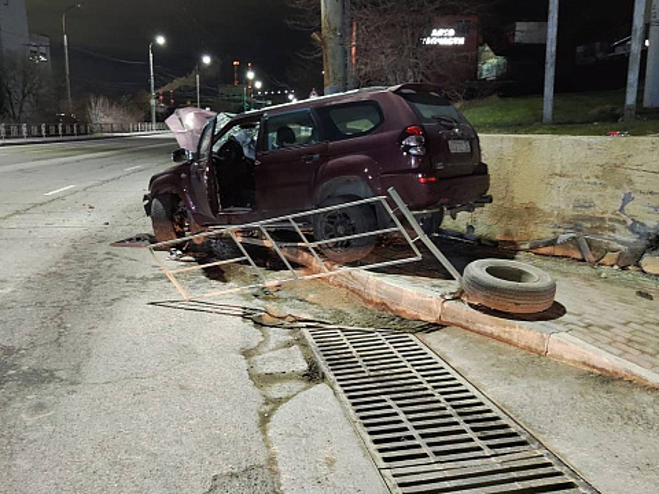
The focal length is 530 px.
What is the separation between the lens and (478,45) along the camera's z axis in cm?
3931

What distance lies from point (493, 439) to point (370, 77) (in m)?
27.2

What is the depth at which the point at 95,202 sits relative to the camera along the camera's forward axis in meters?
11.1

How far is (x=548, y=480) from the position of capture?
256cm

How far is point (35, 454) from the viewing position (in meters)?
2.65

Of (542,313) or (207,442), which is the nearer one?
(207,442)

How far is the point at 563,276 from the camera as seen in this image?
5.88 meters

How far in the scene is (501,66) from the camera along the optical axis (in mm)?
38500

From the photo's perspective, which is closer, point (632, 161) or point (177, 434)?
point (177, 434)

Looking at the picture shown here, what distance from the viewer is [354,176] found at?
18.9 ft

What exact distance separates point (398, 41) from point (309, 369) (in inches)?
961

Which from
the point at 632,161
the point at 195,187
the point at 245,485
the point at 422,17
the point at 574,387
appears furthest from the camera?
the point at 422,17

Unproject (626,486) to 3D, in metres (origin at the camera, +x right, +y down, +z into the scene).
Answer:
(1.39, 1.12, 2.51)

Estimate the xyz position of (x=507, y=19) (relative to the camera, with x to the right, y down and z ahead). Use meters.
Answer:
(13.84, -17.73, 41.48)

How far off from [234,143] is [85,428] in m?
5.24

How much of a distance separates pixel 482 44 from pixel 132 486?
43702 mm

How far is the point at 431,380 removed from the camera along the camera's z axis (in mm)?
3676

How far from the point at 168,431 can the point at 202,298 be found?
101 inches

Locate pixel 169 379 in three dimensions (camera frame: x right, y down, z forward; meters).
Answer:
(-1.08, 0.90, 3.54)

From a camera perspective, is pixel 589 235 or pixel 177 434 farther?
pixel 589 235

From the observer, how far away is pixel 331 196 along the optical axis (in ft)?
19.8

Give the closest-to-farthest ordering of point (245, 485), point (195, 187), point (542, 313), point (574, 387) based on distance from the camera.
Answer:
point (245, 485) < point (574, 387) < point (542, 313) < point (195, 187)

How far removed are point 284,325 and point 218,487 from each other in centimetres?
228
